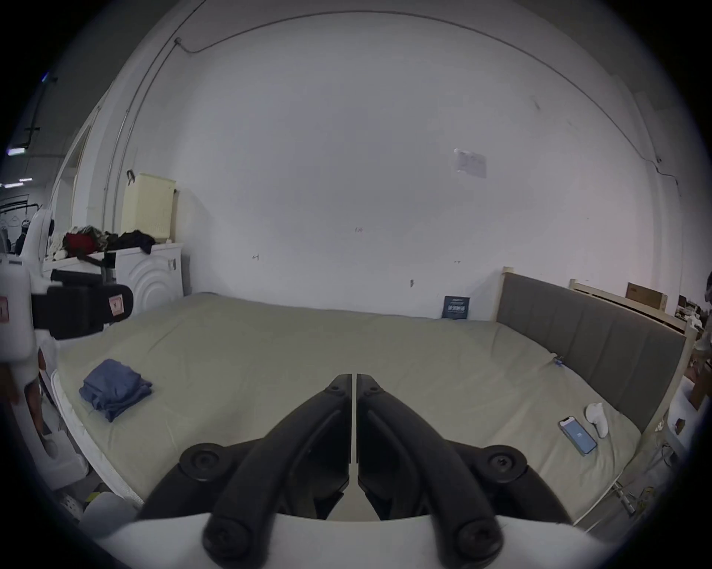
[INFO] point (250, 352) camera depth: 619 millimeters
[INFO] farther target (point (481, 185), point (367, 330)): point (481, 185)
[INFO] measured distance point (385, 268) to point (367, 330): 433 millimeters
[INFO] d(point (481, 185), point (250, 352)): 1477 millimeters
